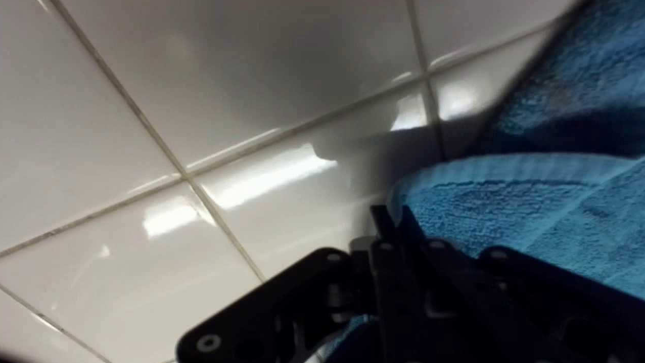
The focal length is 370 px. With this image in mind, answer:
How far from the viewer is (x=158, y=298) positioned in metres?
0.208

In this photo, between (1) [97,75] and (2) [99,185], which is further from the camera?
(2) [99,185]

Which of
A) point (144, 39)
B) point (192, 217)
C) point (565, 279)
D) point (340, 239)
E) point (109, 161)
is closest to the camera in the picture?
point (565, 279)

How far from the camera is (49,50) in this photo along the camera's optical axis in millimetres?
131

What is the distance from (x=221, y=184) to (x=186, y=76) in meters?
0.051

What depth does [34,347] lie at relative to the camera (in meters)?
0.216

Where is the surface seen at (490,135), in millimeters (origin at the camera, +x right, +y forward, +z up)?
(79, 175, 21)

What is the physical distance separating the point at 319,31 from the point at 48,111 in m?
0.107

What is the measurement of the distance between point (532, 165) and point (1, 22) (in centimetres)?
20.2

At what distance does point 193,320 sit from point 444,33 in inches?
7.97

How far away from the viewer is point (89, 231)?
0.579ft

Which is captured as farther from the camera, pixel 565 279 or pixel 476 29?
pixel 476 29

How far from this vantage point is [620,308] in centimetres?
9.5

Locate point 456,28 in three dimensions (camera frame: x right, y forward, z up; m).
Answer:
(0.052, 0.147, 0.060)

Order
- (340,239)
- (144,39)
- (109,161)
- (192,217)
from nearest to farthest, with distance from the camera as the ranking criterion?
(144,39), (109,161), (192,217), (340,239)

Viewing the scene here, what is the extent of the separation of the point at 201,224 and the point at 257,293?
9.2cm

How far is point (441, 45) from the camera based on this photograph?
150mm

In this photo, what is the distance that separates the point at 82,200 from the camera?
166 mm

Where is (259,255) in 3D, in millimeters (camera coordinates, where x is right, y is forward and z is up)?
(-34, 200, -40)

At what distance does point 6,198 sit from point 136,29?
0.318ft

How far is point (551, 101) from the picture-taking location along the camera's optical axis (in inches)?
6.47

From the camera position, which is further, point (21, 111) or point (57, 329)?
point (57, 329)

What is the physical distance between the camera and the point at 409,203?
0.552 ft
